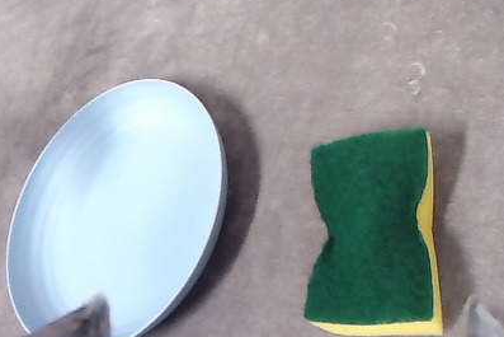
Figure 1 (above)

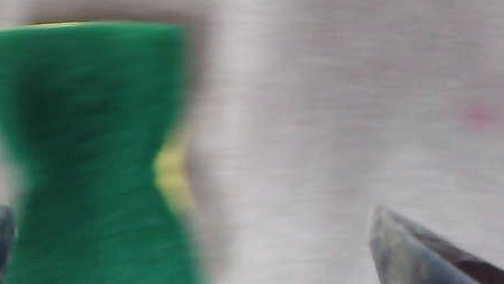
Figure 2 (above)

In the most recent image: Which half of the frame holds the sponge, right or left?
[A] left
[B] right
A

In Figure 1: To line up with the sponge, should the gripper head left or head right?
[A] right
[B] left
A

